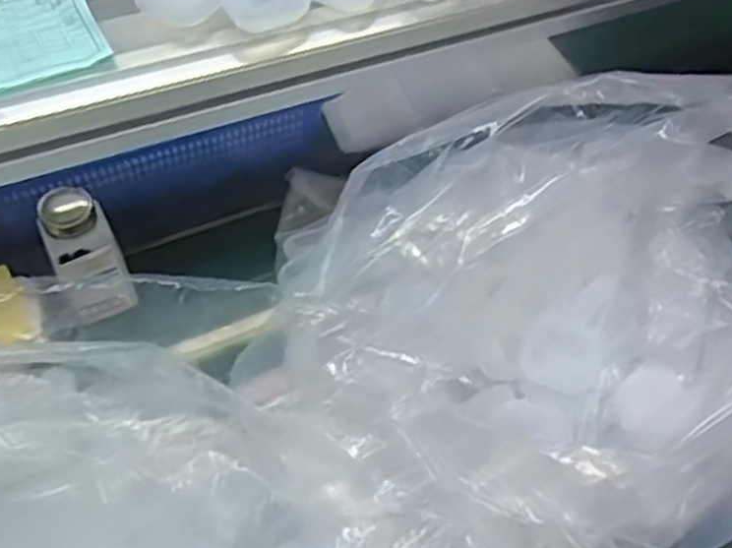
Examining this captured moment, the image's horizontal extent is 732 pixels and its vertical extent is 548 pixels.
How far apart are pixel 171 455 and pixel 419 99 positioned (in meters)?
0.567

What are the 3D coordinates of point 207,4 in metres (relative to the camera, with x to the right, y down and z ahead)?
(-0.098, -0.166, 0.464)

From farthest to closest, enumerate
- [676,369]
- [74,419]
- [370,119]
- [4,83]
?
[370,119], [676,369], [4,83], [74,419]

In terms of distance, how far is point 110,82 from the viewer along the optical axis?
451mm

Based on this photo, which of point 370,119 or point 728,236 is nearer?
point 728,236

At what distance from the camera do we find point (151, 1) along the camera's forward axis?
464 mm

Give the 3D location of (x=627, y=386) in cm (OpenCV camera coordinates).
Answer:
(18.4, 7.9, 52.6)

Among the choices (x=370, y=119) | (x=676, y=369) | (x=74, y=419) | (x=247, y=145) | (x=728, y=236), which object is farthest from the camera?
(x=370, y=119)

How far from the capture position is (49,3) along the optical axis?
1.526ft

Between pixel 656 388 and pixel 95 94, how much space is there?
0.415 meters

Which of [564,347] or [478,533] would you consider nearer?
[478,533]

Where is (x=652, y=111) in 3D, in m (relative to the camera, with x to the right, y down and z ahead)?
(0.175, -0.099, 0.448)

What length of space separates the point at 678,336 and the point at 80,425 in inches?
15.62

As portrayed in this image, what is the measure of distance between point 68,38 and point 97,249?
21.7 cm

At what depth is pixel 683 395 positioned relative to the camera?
520 millimetres

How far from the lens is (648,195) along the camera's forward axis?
58.9 centimetres

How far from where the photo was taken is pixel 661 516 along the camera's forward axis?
1.378 feet

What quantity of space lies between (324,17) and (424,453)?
0.920 ft

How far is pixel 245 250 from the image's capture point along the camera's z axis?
0.845m

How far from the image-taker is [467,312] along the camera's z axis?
0.531 m

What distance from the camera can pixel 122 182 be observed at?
755 millimetres

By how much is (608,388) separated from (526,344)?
0.212ft
